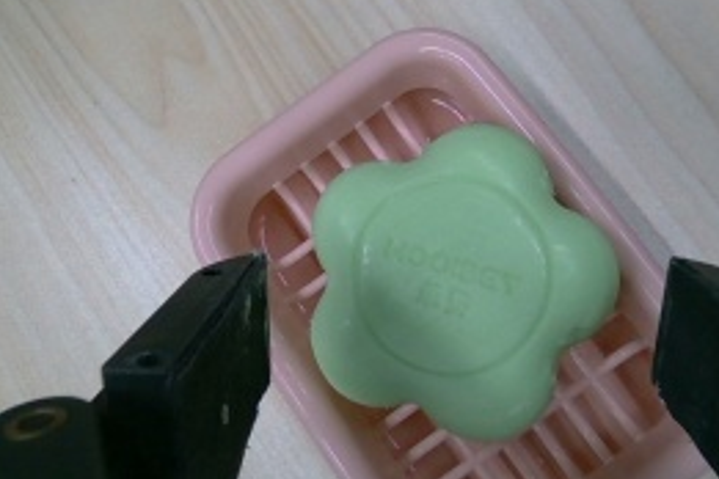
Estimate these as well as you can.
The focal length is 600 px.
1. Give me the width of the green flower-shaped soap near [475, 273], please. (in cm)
5.7 cm
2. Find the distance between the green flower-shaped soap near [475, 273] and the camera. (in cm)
11.7 cm
